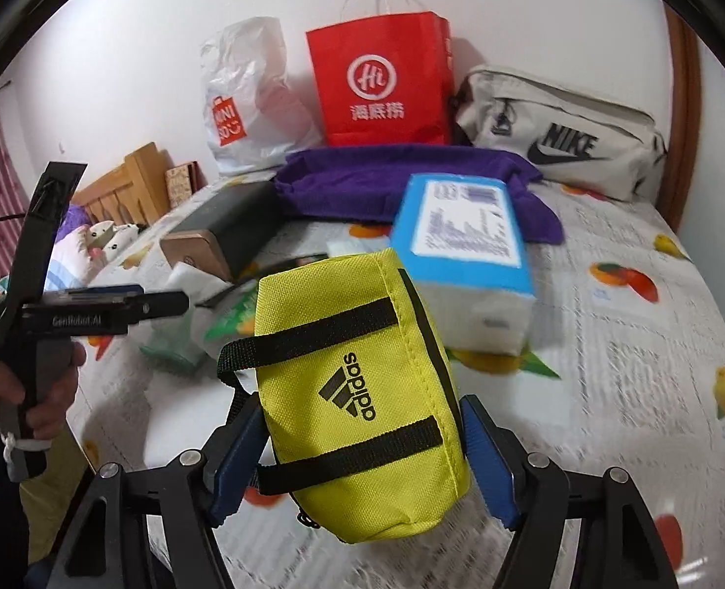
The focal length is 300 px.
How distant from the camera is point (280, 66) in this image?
17.11 inches

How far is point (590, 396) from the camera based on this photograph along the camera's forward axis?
141mm

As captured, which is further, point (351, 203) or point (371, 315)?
point (351, 203)

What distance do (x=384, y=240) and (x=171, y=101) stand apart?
0.94m

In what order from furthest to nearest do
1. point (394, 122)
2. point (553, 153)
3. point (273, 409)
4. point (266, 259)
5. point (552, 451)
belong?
point (394, 122)
point (553, 153)
point (266, 259)
point (552, 451)
point (273, 409)

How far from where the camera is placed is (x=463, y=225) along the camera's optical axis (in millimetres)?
188

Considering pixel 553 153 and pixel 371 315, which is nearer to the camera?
pixel 371 315

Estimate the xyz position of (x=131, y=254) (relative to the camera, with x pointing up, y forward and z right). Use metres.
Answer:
(0.074, 0.391, -0.380)

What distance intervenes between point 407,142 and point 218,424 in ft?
1.61

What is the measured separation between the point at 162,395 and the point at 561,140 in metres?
0.56

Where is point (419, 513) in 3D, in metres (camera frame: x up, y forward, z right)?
(-0.071, 0.079, 0.019)

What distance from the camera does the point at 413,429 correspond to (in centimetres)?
9.3

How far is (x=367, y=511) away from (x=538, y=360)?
0.478 ft

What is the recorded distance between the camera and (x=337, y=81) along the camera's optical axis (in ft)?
1.45

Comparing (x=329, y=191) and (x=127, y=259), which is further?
(x=127, y=259)

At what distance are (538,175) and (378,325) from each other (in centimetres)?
41.1

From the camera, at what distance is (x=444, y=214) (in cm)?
20.1

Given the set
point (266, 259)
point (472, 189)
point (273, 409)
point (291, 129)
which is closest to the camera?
point (273, 409)

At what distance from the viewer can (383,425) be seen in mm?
95

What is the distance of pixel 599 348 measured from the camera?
0.543 ft

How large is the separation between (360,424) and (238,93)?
1.878ft

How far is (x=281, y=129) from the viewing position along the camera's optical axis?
0.49m

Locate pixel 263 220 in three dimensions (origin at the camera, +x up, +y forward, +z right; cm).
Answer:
(8.1, 30.7, -10.6)
